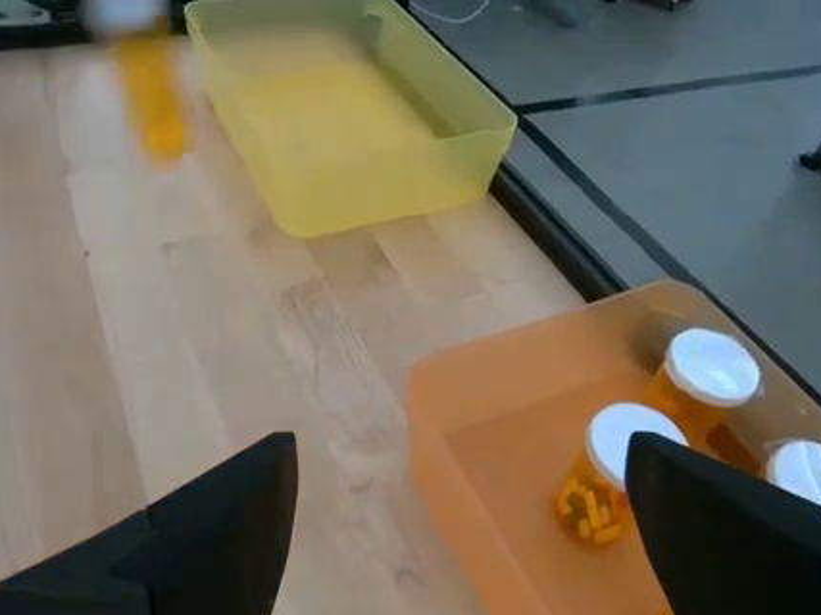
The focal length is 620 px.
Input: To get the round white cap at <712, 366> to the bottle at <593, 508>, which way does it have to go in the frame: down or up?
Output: down
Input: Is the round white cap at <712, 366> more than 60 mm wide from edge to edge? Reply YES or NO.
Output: NO
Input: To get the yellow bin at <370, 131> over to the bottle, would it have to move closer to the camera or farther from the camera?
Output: closer
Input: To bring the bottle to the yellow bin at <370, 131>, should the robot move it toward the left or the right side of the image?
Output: left
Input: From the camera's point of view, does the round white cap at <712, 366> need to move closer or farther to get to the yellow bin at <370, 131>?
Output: farther
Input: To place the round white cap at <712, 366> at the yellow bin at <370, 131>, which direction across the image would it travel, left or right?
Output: left
